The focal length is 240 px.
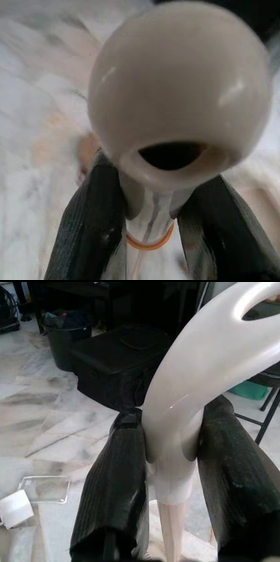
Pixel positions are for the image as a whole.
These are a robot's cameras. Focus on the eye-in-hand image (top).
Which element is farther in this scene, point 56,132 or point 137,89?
point 56,132

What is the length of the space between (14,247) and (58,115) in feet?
1.703

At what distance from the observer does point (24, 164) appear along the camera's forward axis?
887mm

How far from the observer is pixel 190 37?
0.063 m

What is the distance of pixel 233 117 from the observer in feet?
0.241

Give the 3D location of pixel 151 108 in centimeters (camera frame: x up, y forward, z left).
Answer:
(0.9, 6.9, -0.3)

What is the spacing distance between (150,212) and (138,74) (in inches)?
1.66

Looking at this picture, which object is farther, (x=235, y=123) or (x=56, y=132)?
(x=56, y=132)

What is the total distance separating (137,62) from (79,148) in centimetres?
85.1

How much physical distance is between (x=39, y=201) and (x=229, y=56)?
2.921 feet

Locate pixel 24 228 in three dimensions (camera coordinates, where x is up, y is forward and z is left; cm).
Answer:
(-30.6, 79.7, 39.6)

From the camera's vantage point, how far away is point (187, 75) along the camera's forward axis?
0.064 metres

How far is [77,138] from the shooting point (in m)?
0.945

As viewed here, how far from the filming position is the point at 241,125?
0.255 ft

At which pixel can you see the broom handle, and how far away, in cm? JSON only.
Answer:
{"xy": [177, 100], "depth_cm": 6.6}

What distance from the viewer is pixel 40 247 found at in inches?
30.60

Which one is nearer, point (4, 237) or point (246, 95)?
point (246, 95)

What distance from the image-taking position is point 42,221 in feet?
2.644
